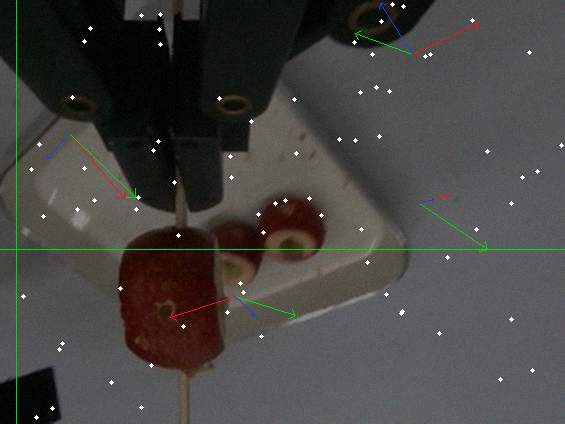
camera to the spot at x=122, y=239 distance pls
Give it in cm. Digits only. 22.5
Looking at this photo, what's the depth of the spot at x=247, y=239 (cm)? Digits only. 19.7
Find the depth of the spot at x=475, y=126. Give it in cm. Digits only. 16.8
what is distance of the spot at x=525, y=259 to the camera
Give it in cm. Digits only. 21.2
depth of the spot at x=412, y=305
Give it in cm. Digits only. 24.2
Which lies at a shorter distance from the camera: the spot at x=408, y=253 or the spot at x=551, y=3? spot at x=551, y=3
